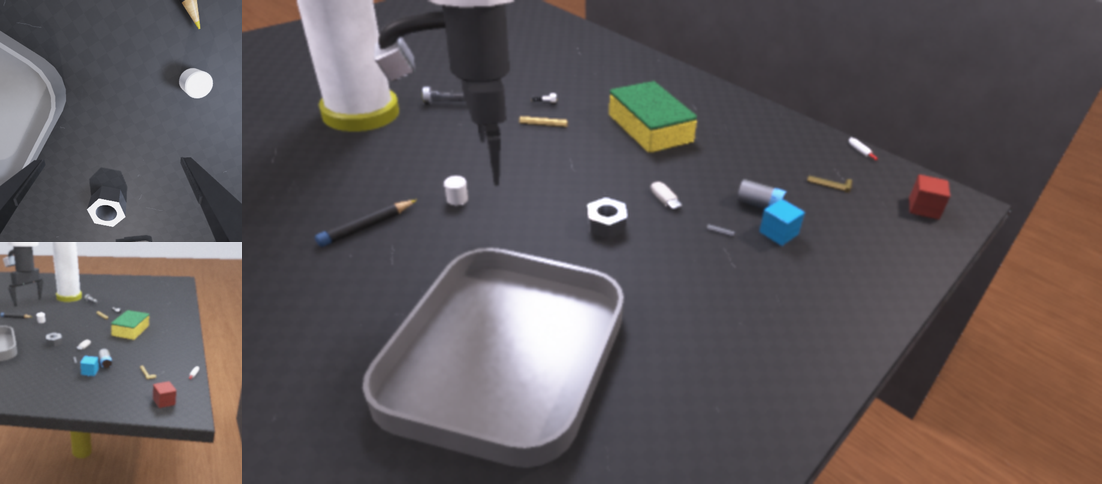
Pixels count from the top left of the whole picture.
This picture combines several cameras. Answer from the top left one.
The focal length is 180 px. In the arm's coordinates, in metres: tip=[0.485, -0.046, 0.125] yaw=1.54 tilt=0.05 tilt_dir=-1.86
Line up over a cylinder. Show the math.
Cylinder: pixel (196, 83)
Going straight down, the gripper lands at: (122, 112)
Gap right in the image ≈ 0.060 m
Gap up in the image ≈ 0.033 m
Image right, in the arm's axes = (cos(yaw), sin(yaw)) = (cos(1.54), sin(1.54)) = (0.031, 1.000)
Image up, in the arm's axes = (-sin(yaw), cos(yaw)) = (-1.000, 0.031)
Move = gap right × image right + gap up × image up = 0.060 × (0.031, 1.000) + 0.033 × (-1.000, 0.031) = (-0.031, 0.061) m
Goal = tip + move = (0.485, -0.046) + (-0.031, 0.061) = (0.454, 0.015) m
Length of the move = √((-0.031)² + 0.061²) = 0.068 m
Lined up before the move (within 0.02 m)? 0.068 ≥ 0.02, so no
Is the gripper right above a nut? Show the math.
Nut: pixel (106, 212)
Going straight down, the gripper lands at: (122, 112)
Gap right in the image ≈ -0.023 m
Gap up in the image ≈ -0.125 m
Image right, in the arm's axes = (cos(yaw), sin(yaw)) = (cos(1.54), sin(1.54)) = (0.031, 1.000)
Image up, in the arm's axes = (-sin(yaw), cos(yaw)) = (-1.000, 0.031)
Move = gap right × image right + gap up × image up = -0.023 × (0.031, 1.000) + (-0.125) × (-1.000, 0.031) = (0.124, -0.027) m
Goal = tip + move = (0.485, -0.046) + (0.124, -0.027) = (0.609, -0.073) m
Length of the move = √(0.124² + (-0.027)²) = 0.127 m
Lined up (within 0.02 m)? 0.127 ≥ 0.02, so no
